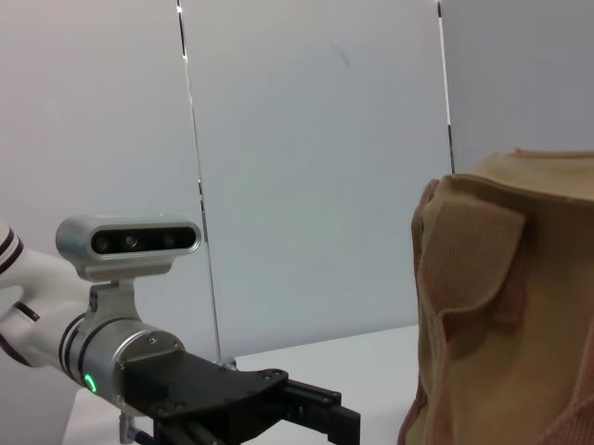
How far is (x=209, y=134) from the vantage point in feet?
2.730

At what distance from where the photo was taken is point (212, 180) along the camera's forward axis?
83.9cm

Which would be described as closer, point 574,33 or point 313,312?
point 574,33

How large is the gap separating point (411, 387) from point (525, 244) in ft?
1.315

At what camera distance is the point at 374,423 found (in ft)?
2.007

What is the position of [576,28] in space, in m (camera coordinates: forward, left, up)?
(0.649, -0.313, 0.224)

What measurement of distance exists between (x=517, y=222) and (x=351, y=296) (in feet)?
1.932

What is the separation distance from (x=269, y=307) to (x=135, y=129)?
334mm

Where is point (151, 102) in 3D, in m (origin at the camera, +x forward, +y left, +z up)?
(0.807, 0.216, 0.174)

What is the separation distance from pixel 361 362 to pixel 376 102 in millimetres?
401

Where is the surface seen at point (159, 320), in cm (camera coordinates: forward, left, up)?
(84.1, 21.5, -14.4)

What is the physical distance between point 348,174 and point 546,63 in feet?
1.051

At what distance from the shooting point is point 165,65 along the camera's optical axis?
0.807m

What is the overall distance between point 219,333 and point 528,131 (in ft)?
1.735

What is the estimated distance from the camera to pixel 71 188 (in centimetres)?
79.0

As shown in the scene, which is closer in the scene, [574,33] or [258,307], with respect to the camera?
[574,33]

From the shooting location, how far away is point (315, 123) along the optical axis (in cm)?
87.0

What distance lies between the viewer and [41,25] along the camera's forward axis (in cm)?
76.4

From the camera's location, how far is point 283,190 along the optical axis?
86.9 centimetres

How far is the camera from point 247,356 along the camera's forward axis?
0.872m
